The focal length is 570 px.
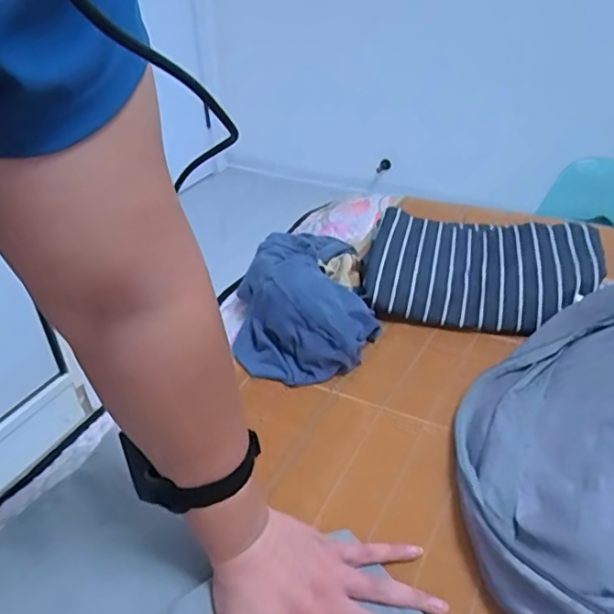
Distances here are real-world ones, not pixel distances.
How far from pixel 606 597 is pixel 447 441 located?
0.735 feet

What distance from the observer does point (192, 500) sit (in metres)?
0.43

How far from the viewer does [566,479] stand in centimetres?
53.3

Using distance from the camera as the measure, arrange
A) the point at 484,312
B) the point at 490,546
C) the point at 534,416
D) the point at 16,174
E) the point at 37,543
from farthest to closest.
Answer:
the point at 484,312
the point at 534,416
the point at 37,543
the point at 490,546
the point at 16,174

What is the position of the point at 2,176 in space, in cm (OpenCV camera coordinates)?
(-14.0, -6.0, 26.2)

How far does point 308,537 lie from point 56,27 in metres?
0.43

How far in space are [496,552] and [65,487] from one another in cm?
40.7

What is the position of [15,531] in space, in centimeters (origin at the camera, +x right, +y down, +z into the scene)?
(-28.0, 21.5, 54.6)

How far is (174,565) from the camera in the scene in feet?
1.66

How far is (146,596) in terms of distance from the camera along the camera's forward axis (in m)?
0.49

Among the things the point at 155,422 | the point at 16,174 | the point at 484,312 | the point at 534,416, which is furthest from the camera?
the point at 484,312

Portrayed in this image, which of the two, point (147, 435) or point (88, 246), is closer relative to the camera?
point (88, 246)

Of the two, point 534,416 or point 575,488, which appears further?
point 534,416

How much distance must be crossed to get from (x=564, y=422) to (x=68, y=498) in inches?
19.96

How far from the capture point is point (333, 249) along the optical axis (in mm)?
863

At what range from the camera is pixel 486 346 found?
2.453 feet

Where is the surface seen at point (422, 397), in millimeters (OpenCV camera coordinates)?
(139, 108, 684)

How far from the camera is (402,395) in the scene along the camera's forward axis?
2.246 feet

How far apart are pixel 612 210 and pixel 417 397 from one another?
1.09 metres

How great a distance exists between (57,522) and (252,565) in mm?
207

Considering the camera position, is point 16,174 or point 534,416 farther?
point 534,416

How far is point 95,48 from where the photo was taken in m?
0.25

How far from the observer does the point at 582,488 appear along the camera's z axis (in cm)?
51.3
